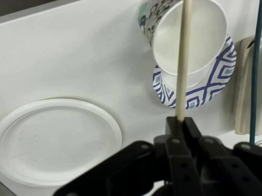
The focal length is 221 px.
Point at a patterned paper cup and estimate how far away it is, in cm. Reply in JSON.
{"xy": [206, 36], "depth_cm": 26.5}
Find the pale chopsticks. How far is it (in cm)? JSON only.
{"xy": [183, 60], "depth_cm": 15.8}
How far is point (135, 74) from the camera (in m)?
0.377
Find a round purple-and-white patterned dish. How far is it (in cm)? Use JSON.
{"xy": [226, 70], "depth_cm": 39.0}
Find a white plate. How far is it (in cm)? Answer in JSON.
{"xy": [55, 144], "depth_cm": 41.5}
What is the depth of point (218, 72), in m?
0.402
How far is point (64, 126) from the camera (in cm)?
39.6
